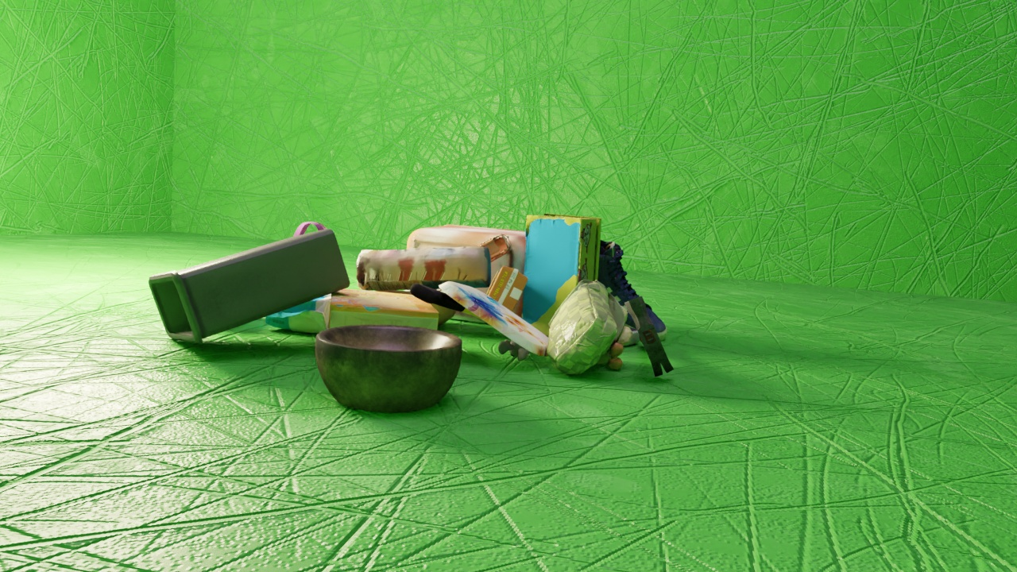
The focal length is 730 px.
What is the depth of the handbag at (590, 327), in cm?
105.8
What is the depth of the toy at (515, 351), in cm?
109.7
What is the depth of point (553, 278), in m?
1.278
